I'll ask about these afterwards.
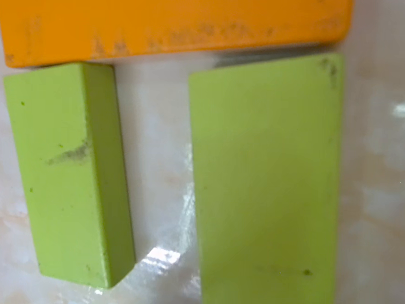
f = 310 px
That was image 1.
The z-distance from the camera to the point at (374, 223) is 7.7 cm.
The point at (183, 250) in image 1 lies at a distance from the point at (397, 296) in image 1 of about 5.5 cm.
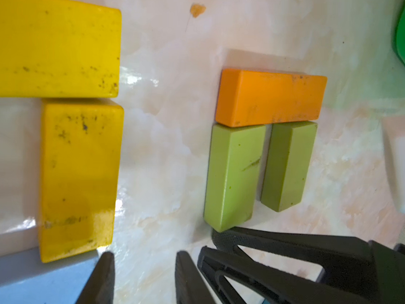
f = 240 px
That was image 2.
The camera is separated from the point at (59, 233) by 8.9 cm.
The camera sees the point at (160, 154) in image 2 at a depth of 12.8 cm.
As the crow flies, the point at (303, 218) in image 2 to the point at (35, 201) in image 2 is 24.0 cm.
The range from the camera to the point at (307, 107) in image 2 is 17.8 cm.
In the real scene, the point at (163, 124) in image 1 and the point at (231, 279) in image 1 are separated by 4.4 cm, point to point.
